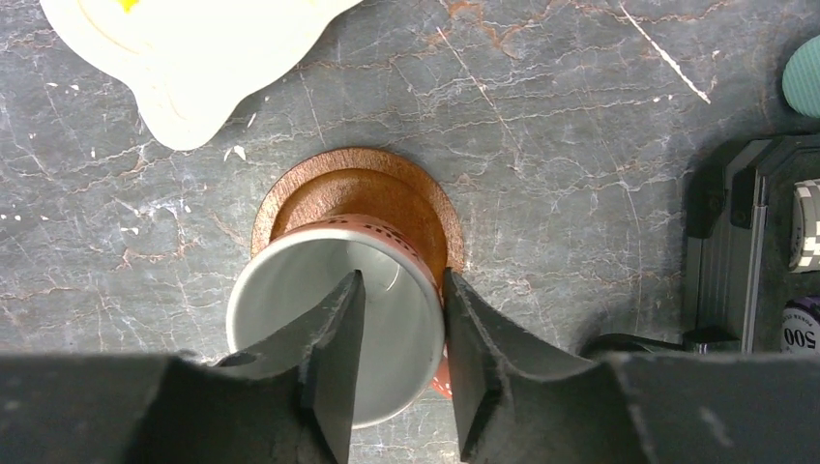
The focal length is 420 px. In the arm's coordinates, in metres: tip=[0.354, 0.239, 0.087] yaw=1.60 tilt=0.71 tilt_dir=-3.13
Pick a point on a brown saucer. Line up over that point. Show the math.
Brown saucer: at (357, 181)
Spot straight below the gripper: (403, 239)
Offset right in the picture ≈ -0.023 m
Offset up in the picture ≈ 0.033 m
Picture right, in the arm's axes = (cos(yaw), sin(yaw)) = (cos(1.60), sin(1.60)) = (-0.029, 1.000)
Picture up, in the arm's axes = (-sin(yaw), cos(yaw)) = (-1.000, -0.029)
Move = offset right * picture right + offset up * picture up = -0.023 * (-0.029, 1.000) + 0.033 * (-1.000, -0.029) = (-0.032, -0.024) m
Target = tip + move = (0.354, 0.239) + (-0.032, -0.024) = (0.322, 0.215) m
Length of the move = sqrt((-0.032)^2 + (-0.024)^2) = 0.040 m
Lined up to begin with (within 0.02 m)? 0.040 >= 0.02, so no
